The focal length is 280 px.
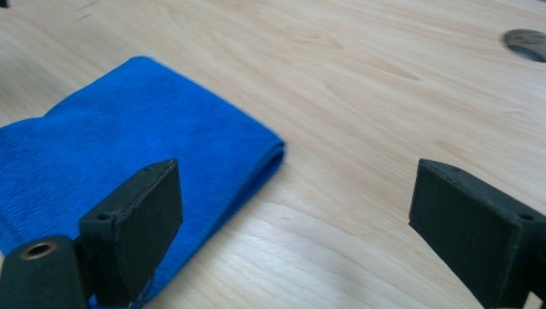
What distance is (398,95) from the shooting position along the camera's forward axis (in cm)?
21.7

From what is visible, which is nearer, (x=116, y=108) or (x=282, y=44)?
(x=116, y=108)

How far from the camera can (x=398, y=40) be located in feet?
0.843

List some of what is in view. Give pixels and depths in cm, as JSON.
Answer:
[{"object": "cloth", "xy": [110, 155], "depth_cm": 17.6}]

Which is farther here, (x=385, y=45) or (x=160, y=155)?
(x=385, y=45)

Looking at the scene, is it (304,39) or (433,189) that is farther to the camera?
(304,39)

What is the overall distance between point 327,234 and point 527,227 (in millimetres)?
106

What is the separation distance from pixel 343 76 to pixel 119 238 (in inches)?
8.30

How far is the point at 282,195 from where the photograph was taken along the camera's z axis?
17.3cm

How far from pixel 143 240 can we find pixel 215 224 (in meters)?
0.079

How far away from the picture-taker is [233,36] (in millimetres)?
269

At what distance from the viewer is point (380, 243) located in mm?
154

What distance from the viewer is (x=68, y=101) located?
195 mm

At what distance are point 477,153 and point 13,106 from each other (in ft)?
1.149

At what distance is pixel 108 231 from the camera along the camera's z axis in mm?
61

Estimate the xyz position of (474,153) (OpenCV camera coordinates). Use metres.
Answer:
(0.135, 0.000, 0.185)

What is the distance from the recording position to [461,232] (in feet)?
0.245

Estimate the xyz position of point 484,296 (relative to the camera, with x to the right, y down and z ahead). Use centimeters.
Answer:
(5.2, 3.5, 6.8)
